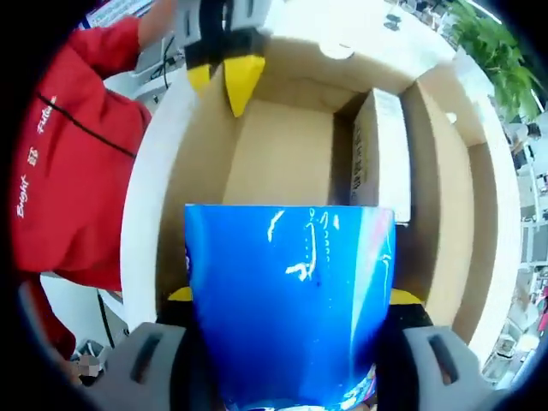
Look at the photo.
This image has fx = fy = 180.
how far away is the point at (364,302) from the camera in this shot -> 62 millimeters.
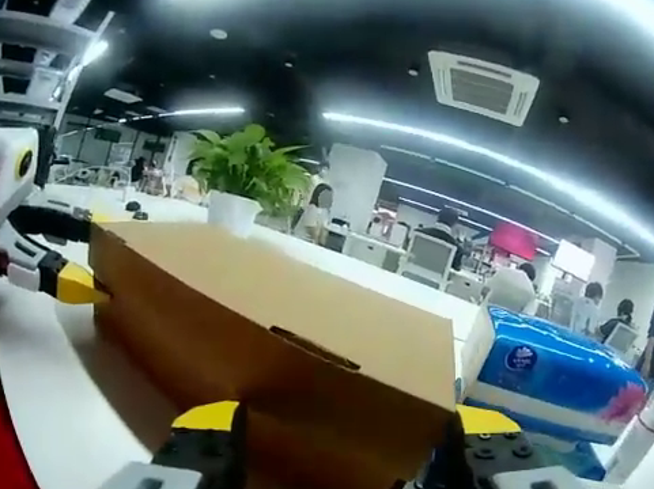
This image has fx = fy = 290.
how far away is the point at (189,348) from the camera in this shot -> 131 millimeters.
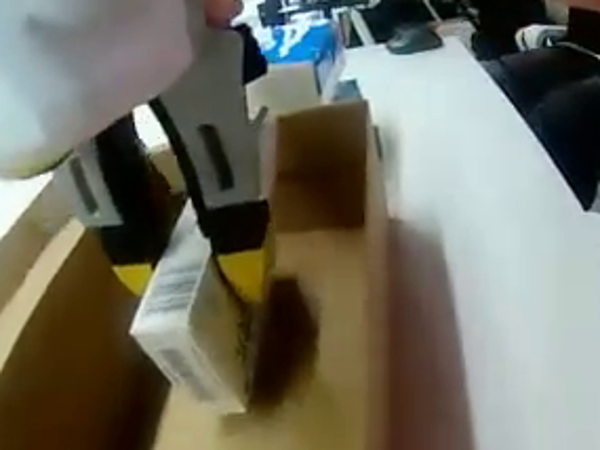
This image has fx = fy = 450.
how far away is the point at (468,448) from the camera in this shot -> 166 millimeters.
